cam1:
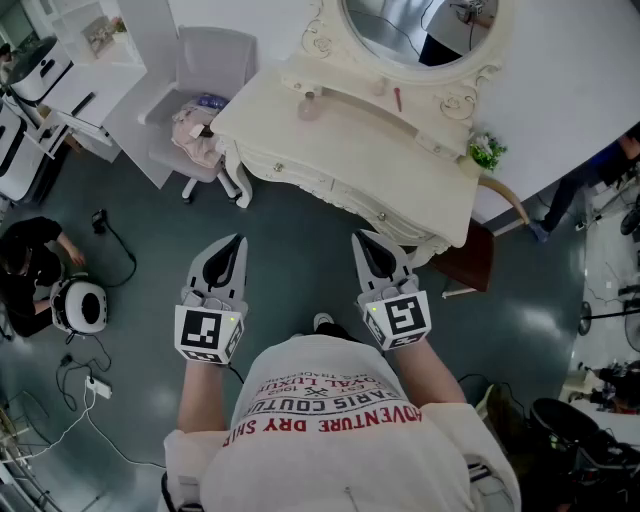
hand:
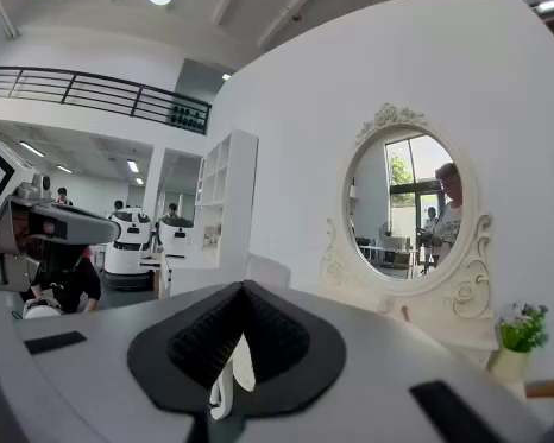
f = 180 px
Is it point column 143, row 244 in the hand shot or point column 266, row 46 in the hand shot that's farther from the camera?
I think point column 266, row 46 in the hand shot.
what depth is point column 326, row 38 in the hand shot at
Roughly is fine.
Around 87 centimetres.
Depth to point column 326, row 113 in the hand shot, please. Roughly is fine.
About 90 centimetres from the camera.
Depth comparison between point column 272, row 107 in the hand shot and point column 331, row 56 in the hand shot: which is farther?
Point column 272, row 107 in the hand shot, by depth.
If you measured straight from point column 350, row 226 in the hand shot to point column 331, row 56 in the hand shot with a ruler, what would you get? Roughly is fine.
That's roughly 103 centimetres.
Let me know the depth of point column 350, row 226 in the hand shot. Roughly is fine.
The camera is 80 centimetres from point column 350, row 226 in the hand shot.
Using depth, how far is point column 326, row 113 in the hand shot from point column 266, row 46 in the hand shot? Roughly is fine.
I get 506 centimetres.
